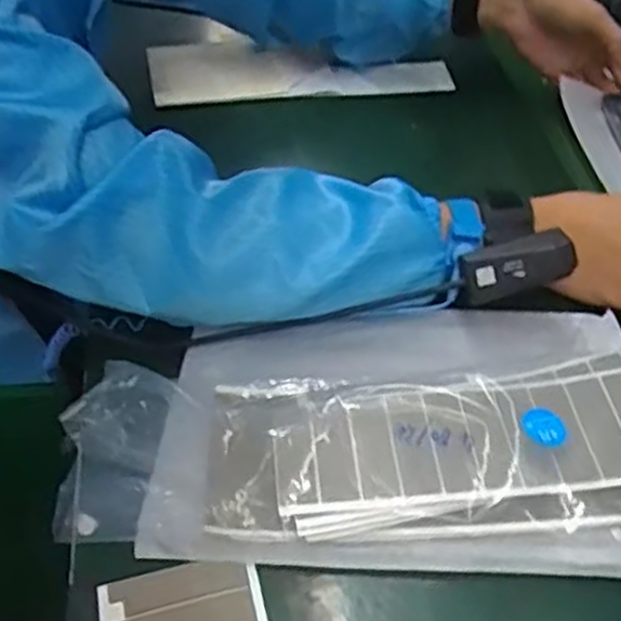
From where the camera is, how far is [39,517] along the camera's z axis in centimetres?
79.6

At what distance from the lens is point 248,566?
426 millimetres

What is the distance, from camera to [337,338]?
52.5cm

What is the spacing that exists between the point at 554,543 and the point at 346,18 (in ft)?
1.722

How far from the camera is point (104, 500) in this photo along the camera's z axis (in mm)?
450

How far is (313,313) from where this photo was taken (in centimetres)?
52.3

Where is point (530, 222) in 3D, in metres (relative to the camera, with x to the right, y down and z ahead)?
(0.148, -0.059, 0.547)

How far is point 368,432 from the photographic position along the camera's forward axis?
445mm

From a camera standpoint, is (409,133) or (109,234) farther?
(409,133)

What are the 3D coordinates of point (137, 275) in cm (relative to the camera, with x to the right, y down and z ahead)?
(-10.2, -2.1, 49.8)

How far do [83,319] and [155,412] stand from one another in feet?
0.390

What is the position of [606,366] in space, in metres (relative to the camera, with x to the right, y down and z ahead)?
(0.180, 0.034, 0.493)

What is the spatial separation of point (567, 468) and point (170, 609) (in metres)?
0.218

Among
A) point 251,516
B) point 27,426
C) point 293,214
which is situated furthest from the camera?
point 27,426

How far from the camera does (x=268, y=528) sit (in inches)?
16.77

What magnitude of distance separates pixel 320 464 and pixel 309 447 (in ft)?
0.045

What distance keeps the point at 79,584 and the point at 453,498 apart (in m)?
0.198

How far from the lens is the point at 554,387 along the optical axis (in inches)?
19.02

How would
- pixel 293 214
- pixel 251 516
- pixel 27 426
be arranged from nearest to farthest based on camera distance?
1. pixel 251 516
2. pixel 293 214
3. pixel 27 426

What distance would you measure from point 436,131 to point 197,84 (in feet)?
0.748

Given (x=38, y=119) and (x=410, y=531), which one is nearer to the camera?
(x=410, y=531)

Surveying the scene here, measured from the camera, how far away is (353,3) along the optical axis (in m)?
0.745

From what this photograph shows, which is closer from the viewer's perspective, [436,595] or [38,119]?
[436,595]
